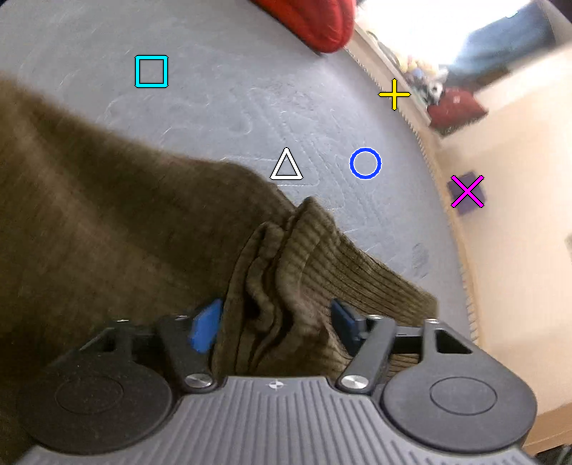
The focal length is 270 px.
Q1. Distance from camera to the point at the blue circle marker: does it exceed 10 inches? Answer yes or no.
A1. yes

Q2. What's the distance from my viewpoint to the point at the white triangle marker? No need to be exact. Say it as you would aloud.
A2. fourteen inches

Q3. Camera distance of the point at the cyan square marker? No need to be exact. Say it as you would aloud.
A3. nine inches

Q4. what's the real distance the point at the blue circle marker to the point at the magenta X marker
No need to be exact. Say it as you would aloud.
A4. forty-five inches

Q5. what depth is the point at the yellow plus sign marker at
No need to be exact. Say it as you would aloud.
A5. fifty inches

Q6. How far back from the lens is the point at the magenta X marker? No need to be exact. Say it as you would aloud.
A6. fifty inches

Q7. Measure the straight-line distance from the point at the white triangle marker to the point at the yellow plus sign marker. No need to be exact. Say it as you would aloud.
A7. fifty-four inches

